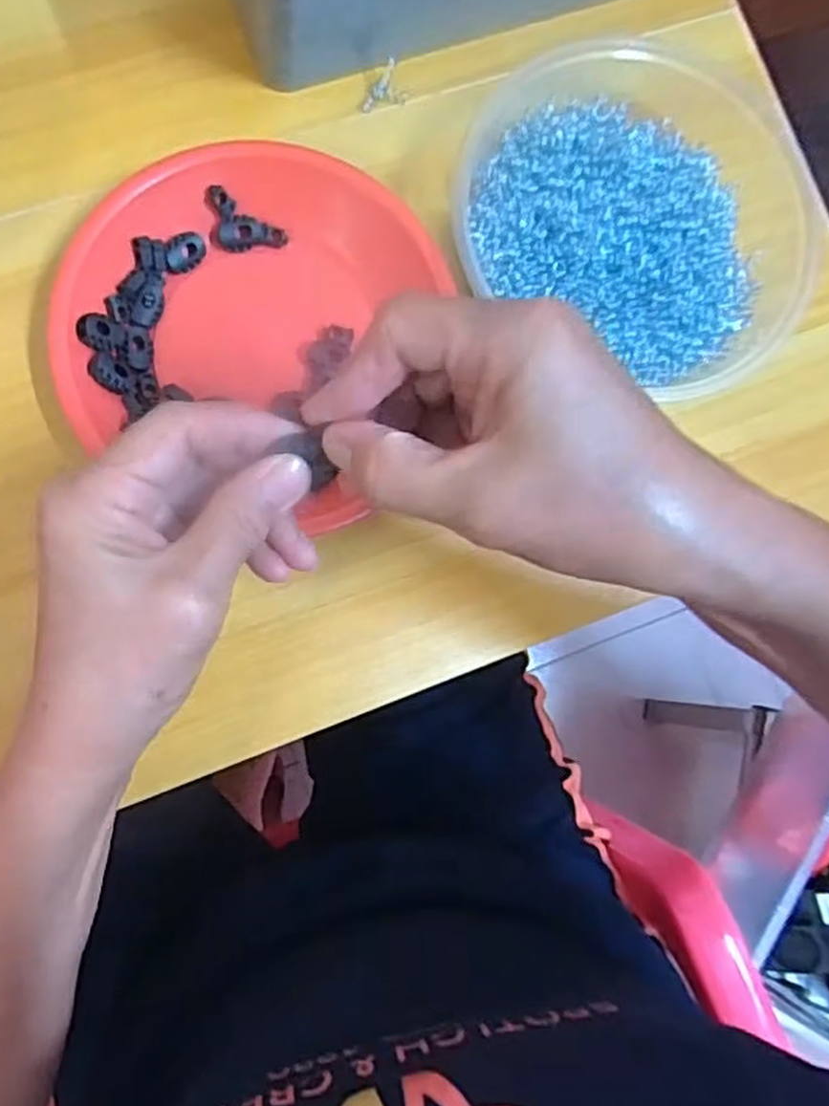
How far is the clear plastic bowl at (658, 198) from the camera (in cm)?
39.7
